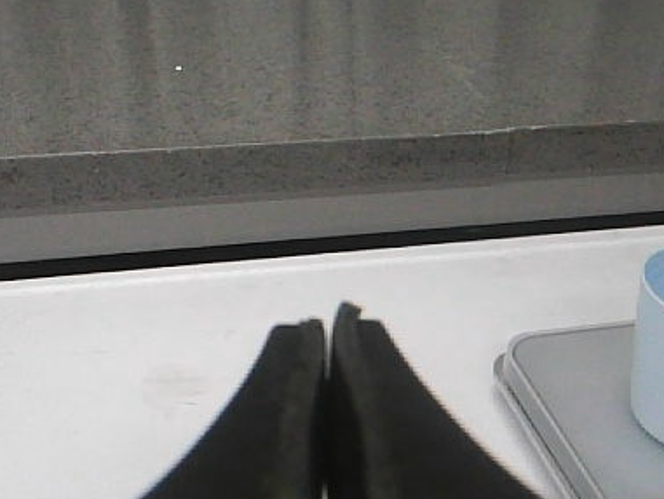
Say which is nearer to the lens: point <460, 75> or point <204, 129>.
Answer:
point <204, 129>
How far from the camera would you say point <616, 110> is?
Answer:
65.3 cm
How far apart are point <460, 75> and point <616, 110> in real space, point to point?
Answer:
12.9 cm
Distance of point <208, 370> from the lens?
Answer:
52.7 cm
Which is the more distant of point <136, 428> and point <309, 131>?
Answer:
point <309, 131>
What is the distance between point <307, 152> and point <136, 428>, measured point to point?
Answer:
21.7 cm
